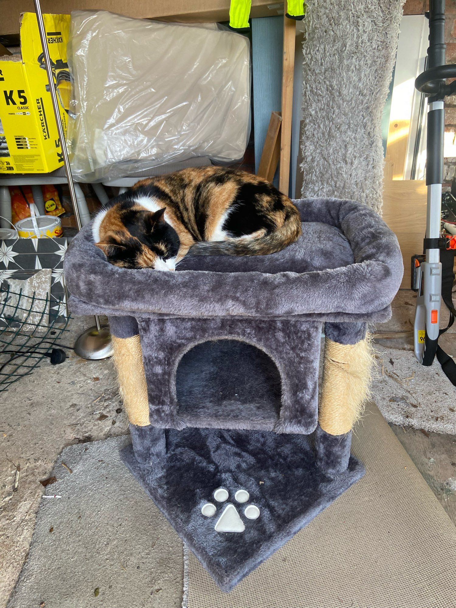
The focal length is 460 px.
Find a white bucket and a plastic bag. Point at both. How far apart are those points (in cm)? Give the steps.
White bucket: at (40, 227), depth ≈ 137.2 cm
Plastic bag: at (153, 95), depth ≈ 129.2 cm
Difference in the image plane ≈ 49.9 cm
Depth difference = 137.2 - 129.2 = 8.0 cm
Total distance = √(difference in the image plane² + depth difference²) = √(49.9² + 8.0²) = 50.5 cm
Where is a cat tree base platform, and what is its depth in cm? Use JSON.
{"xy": [233, 472], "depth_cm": 81.4}
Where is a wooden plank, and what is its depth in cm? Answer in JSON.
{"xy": [285, 100], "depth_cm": 112.6}
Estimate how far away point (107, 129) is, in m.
1.282
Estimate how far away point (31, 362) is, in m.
1.140
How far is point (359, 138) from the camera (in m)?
1.037
